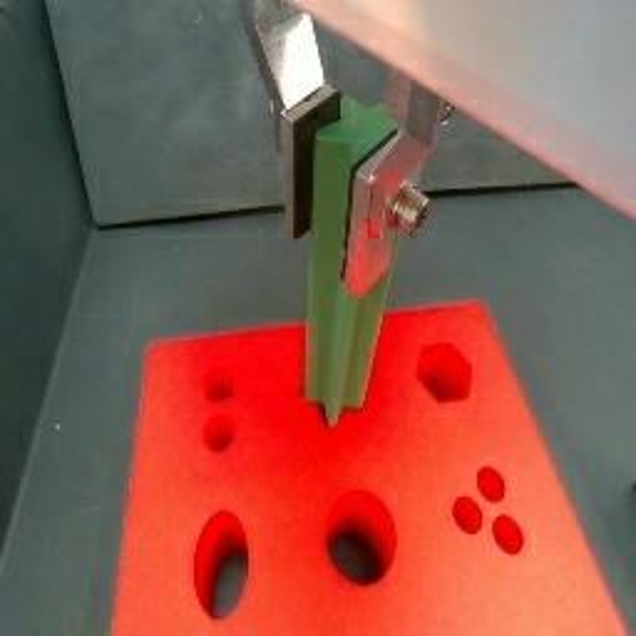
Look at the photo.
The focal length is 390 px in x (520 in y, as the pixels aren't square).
Using depth, how far is the red block at (421, 473) from the point at (329, 113)? Report lengths in centimeters. Digits only.
Answer: 15.1
Who's farther from the camera here, the point at (535, 445) or the point at (339, 311)?
Answer: point at (535, 445)
Estimate the real-world distance between the point at (567, 468) and the point at (83, 217). Report lengths in centimeters. Digits only.
Answer: 44.3
Of the point at (475, 73) and the red block at (421, 473), which is a longer way from the camera?
Answer: red block at (421, 473)
The point at (83, 217) is less than 50 cm from camera, true? (Y/N)
Answer: Y
